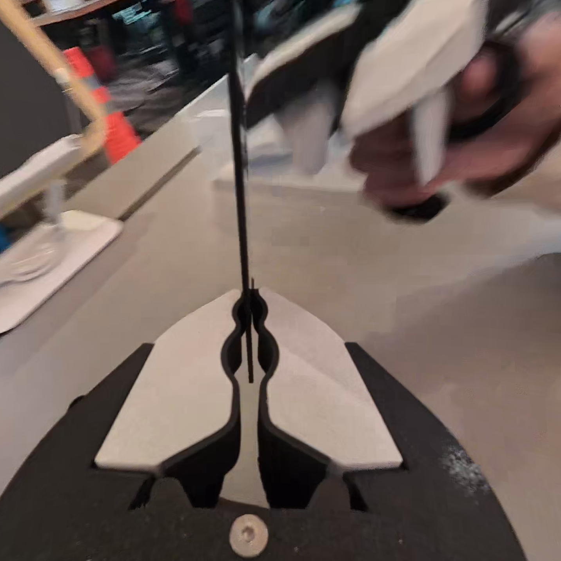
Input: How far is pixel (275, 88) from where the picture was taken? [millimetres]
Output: 141
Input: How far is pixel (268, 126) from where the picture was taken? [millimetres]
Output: 421
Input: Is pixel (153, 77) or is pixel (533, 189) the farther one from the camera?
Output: pixel (153, 77)
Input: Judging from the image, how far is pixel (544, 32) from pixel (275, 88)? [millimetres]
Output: 128
